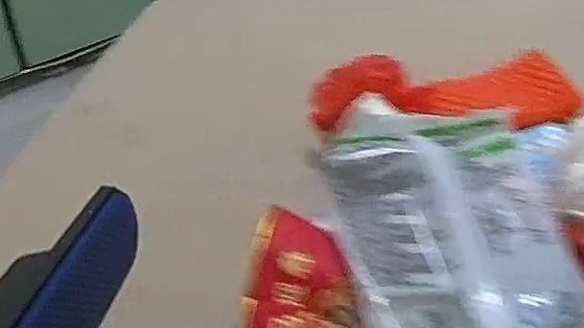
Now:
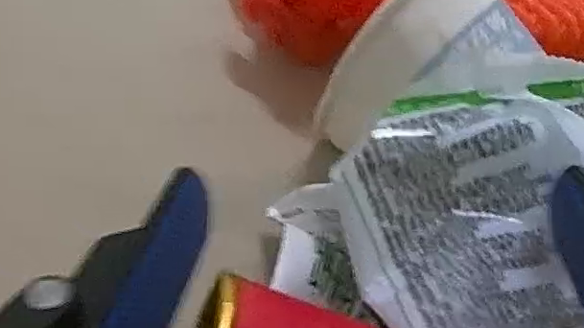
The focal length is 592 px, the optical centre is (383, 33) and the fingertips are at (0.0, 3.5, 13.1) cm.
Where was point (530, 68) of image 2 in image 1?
[418, 123]
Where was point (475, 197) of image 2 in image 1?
[380, 183]
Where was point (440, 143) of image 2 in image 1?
[368, 159]
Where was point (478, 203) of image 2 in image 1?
[382, 186]
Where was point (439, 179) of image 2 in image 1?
[361, 176]
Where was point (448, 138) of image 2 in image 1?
[372, 157]
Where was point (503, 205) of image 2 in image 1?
[394, 187]
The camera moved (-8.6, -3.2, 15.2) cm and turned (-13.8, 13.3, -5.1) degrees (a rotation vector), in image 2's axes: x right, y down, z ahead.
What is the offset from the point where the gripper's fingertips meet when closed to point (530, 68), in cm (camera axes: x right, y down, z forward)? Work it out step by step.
Match in image 1: (418, 123)
Lens distortion: small
Without the rotation = (418, 123) rotated by (13.8, -13.3, 5.1) degrees = (277, -24)
Shift in x = 277 − 530 = -253 px
Pixels from centre = 277 − 383 = -106 px
Depth = (focal length × move right − pixels from centre × move ahead) / shift = (592 × (-8.6) − (-106) × 15.2) / (-253) = (-5091.2 − (-1611.2)) / (-253) = -3480 / (-253) = 13.8 cm
Right of the camera = (x − centre x) × depth / focal length = (530 − 383) × 13.8 / 592 = 3.4 cm
Down from the camera = (y − centre y) × depth / focal length = (68 − 33) × 13.8 / 592 = 0.8 cm
From the fingertips = (right, down, depth) − fingertips = (3.4, 0.8, 13.8) − (0.0, 3.5, 13.1) = (3.4, -2.7, 0.7) cm
Would closing now pinch that exact spot? no
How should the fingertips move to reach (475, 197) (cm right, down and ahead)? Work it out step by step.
Match in image 1: (380, 183)
Lens distortion: small
Without the rotation = (380, 183) rotated by (13.8, -13.3, 5.1) degrees = (235, 32)
Shift in x = 235 − 475 = -240 px
Pixels from centre = 235 − 383 = -148 px
Depth = (focal length × move right − pixels from centre × move ahead) / shift = (592 × (-8.6) − (-148) × 15.2) / (-240) = (-5091.2 − (-2249.6)) / (-240) = -2841.6 / (-240) = 11.8 cm
Right of the camera = (x − centre x) × depth / focal length = (475 − 383) × 11.8 / 592 = 1.8 cm
Down from the camera = (y − centre y) × depth / focal length = (197 − 33) × 11.8 / 592 = 3.3 cm
From the fingertips = (right, down, depth) − fingertips = (1.8, 3.3, 11.8) − (0.0, 3.5, 13.1) = (1.8, -0.2, -1.3) cm
Would closing now pinch that exact spot? yes
